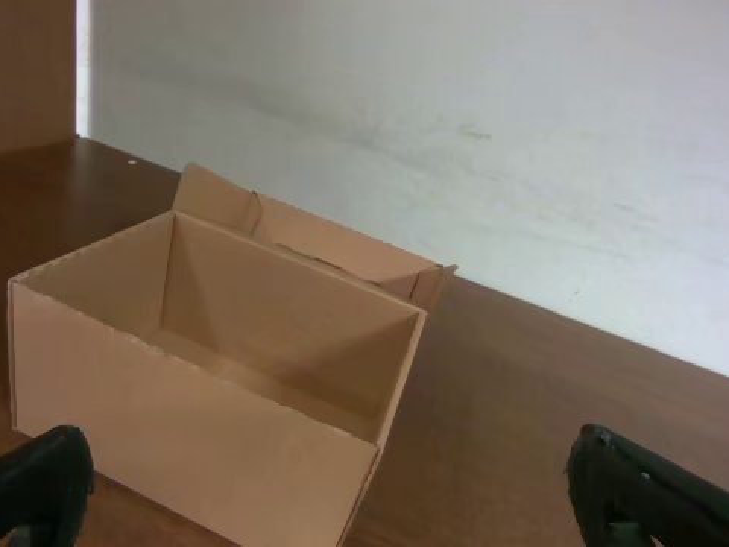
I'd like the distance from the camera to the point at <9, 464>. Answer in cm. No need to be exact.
7 cm

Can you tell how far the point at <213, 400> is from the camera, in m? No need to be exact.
0.22 m

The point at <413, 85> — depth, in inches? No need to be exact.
22 in

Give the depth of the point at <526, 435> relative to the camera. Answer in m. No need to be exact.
0.39 m

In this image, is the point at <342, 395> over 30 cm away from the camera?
Yes

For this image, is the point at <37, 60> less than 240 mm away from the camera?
No

